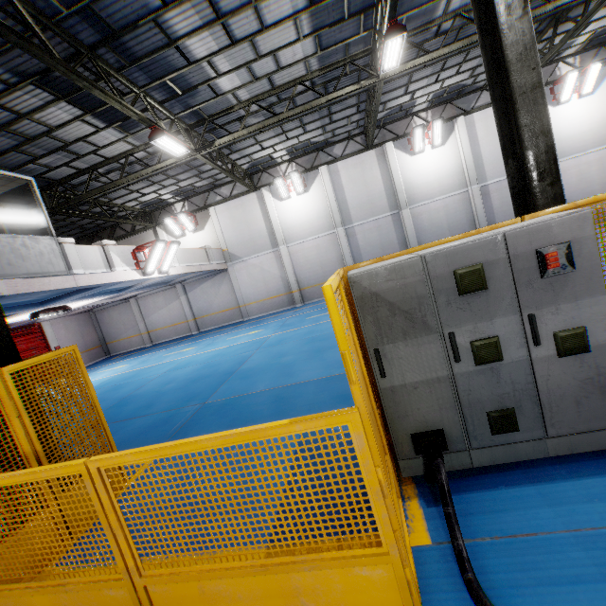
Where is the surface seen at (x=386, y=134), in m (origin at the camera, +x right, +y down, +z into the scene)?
(4.98, -9.99, 18.02)

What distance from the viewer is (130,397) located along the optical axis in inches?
380

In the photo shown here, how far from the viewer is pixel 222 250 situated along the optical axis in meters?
20.7

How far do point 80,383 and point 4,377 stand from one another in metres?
0.94

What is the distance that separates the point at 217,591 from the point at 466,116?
72.0 ft

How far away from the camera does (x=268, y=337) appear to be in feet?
41.7

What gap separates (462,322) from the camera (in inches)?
110

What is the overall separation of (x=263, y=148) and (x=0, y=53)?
10821mm

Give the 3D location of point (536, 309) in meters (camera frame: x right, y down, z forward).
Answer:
(2.06, 0.05, 2.68)

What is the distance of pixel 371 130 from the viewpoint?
15.2m

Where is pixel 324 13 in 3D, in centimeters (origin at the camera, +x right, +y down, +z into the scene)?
(61, -832, 872)

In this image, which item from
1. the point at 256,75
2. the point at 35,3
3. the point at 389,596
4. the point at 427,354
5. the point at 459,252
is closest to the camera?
the point at 389,596

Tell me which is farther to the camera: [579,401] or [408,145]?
[408,145]

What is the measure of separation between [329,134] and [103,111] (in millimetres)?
11315

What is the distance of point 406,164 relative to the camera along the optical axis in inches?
711

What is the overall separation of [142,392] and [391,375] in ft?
30.7

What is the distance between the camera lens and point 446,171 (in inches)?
700

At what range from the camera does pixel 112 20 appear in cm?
712

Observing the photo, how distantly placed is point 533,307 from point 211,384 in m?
7.66

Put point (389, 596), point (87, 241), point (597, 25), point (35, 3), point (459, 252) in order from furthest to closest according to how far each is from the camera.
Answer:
point (87, 241)
point (597, 25)
point (35, 3)
point (459, 252)
point (389, 596)

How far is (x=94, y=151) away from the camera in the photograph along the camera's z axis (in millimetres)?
12031

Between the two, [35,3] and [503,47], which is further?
[35,3]

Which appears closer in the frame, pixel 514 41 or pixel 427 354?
pixel 427 354
